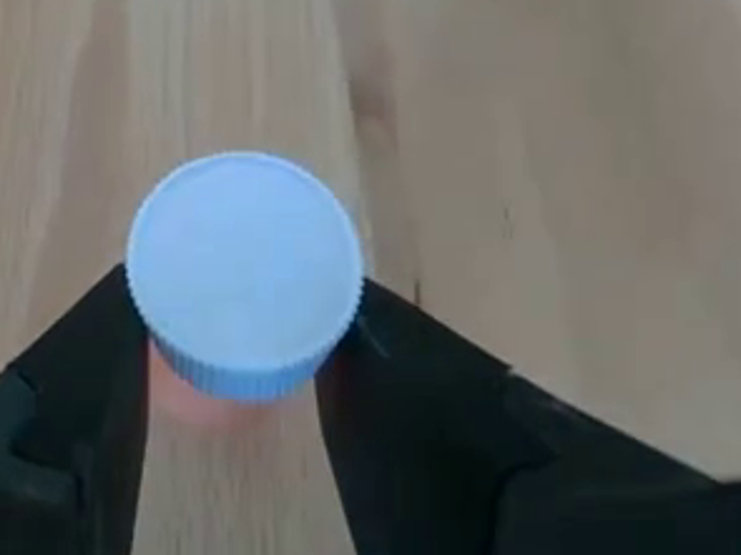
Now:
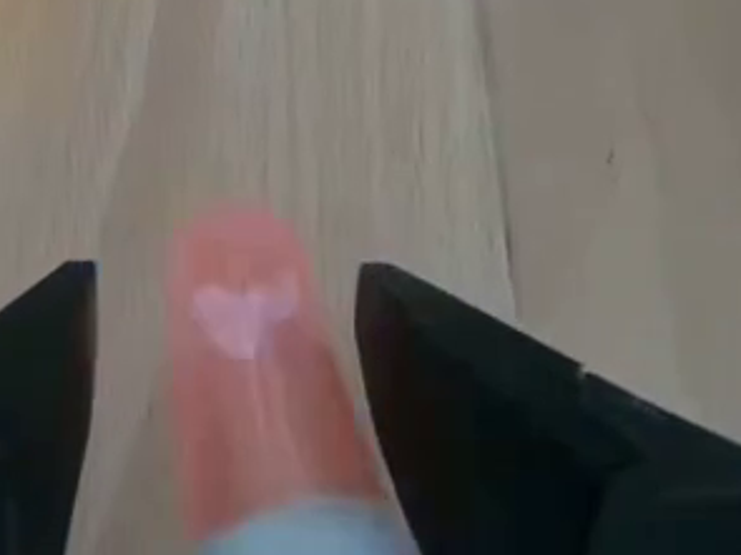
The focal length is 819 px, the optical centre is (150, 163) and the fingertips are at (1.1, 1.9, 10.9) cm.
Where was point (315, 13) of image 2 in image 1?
[211, 117]
